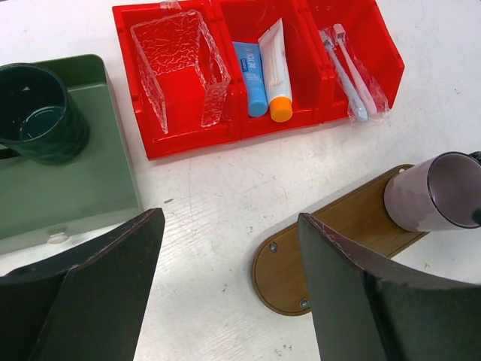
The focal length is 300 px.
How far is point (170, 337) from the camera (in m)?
0.34
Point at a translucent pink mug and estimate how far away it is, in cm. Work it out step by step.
Location: (415, 203)
Edge pixels: (432, 159), (432, 230)
Span in pixels = 230 - 159 = 71 px
True span ~ 8.5 cm
Depth = focal length * true span / span in pixels = 300 * 8.5 / 71 = 35.9 cm
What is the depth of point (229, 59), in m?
0.35
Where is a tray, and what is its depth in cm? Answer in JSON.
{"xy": [84, 195], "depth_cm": 36.2}
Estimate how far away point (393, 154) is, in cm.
45.6
